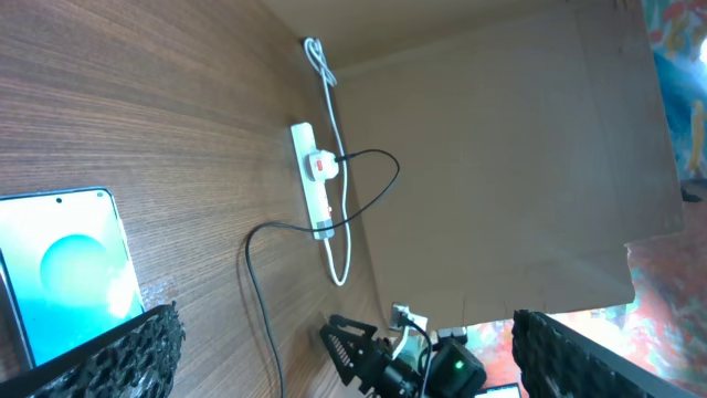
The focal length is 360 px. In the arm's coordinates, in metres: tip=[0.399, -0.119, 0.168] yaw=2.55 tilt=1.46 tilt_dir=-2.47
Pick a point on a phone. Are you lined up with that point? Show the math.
Phone: at (72, 297)
Spot straight below the gripper: left of the picture
Offset right in the picture ≈ 0.032 m
Offset up in the picture ≈ 0.058 m
Picture right, in the arm's axes = (cos(yaw), sin(yaw)) = (cos(2.55), sin(2.55)) = (-0.830, 0.558)
Picture up, in the arm's axes = (-sin(yaw), cos(yaw)) = (-0.558, -0.830)
Move = offset right × picture right + offset up × picture up = 0.032 × (-0.830, 0.558) + 0.058 × (-0.558, -0.830) = (-0.059, -0.030) m
Target = tip + move = (0.399, -0.119) + (-0.059, -0.030) = (0.340, -0.149) m
Distance to move = √((-0.059)² + (-0.030)²) = 0.066 m
Lined up (within 0.02 m)? 0.066 ≥ 0.02, so no
